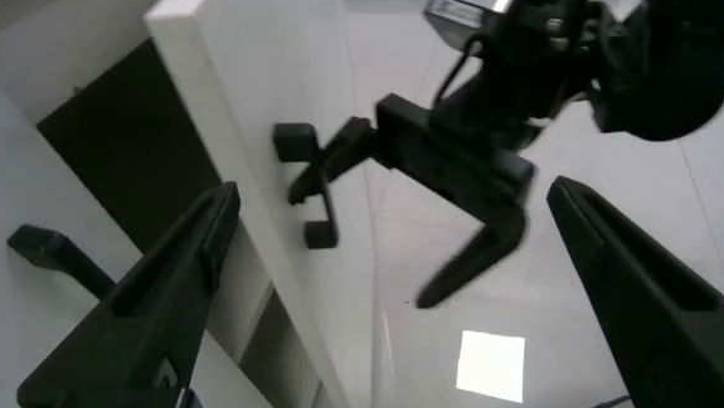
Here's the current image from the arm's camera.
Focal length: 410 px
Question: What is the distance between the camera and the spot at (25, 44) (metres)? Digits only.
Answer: 0.198

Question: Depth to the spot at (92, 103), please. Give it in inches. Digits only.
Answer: 9.6

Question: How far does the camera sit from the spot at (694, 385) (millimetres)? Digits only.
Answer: 69

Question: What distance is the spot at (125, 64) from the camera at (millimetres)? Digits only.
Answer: 262

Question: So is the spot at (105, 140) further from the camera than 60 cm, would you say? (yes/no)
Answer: No.

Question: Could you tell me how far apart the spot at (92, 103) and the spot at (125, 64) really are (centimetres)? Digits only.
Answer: 3.6

